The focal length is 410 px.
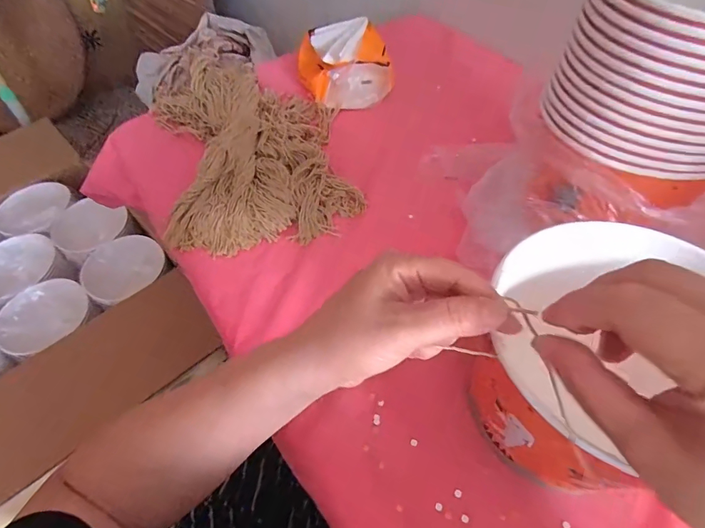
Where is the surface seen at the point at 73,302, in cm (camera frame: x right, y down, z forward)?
(-56.9, 7.8, 79.6)

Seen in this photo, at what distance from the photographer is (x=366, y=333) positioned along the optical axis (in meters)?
0.206

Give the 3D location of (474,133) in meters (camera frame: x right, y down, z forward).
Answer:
(0.161, -0.175, 0.563)

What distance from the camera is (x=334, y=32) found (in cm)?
59.6

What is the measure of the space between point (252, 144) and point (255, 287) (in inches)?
7.55

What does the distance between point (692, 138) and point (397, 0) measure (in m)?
0.845

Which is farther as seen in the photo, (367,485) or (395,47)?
(395,47)

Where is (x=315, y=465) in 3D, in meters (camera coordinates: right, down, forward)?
(-0.030, 0.162, 0.324)

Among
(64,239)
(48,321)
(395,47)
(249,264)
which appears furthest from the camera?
(64,239)

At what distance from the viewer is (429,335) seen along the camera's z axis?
206mm

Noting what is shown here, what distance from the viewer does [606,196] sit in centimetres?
33.3

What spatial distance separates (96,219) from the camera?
0.952 m

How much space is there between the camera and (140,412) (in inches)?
10.65

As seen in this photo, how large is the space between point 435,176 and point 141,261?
718 mm

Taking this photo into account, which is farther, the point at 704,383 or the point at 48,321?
the point at 48,321

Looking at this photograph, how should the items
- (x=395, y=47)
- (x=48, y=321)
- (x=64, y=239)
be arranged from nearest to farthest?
(x=395, y=47) → (x=48, y=321) → (x=64, y=239)

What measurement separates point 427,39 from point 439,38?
2.2cm

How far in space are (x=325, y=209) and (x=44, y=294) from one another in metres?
0.679

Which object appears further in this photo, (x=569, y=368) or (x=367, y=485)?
(x=367, y=485)

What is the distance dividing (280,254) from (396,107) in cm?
30.2

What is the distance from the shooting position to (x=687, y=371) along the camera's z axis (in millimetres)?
137

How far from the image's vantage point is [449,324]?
0.204m

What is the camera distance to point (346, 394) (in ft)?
1.142
